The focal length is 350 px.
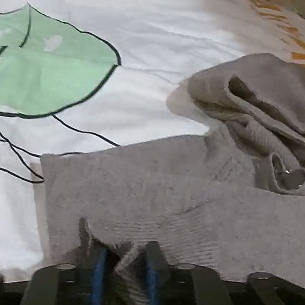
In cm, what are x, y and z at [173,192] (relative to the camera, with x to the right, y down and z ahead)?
(1.2, 2.1, 18.2)

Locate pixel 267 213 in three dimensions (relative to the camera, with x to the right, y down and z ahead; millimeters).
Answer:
(67, 34, 187)

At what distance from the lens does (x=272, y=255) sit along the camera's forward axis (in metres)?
0.168

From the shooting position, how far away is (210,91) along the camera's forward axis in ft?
0.872

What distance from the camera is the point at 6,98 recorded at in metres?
0.234

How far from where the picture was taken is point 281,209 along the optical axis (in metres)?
0.192

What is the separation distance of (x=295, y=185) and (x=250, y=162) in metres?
0.037

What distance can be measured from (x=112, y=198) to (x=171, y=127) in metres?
0.109

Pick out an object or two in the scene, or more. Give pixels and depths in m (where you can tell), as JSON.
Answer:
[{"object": "grey knit sweater", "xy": [223, 197], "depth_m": 0.186}, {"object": "grey sleeve cuff", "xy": [131, 257]}]

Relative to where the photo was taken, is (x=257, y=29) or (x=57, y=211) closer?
(x=57, y=211)

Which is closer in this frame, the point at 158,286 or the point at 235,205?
the point at 158,286

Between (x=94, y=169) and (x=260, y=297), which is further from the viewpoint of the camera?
(x=94, y=169)

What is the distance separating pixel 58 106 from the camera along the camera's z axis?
0.247 meters

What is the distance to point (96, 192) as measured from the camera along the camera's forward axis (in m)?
0.173

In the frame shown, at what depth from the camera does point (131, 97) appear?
28.3 centimetres

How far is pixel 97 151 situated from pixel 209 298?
15.6 cm

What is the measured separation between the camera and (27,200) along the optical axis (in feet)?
0.577

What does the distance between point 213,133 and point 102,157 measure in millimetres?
100
